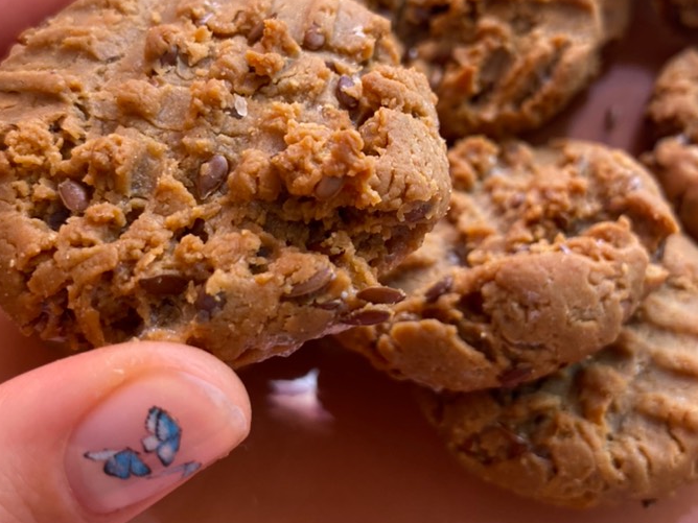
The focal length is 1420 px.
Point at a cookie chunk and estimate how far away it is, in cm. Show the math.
Location: (521, 266)
Edge pixels: (384, 370), (646, 173)
Size in the image = √((646 − 384)² + (370 − 173)²) = 328 px
True size ≈ 5.2 cm
Distance = focal length × true size / size in the image = 1420 × 5.2 / 328 = 22.5 cm
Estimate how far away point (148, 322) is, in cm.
19.1
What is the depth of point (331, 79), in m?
0.203
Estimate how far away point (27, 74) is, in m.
0.205
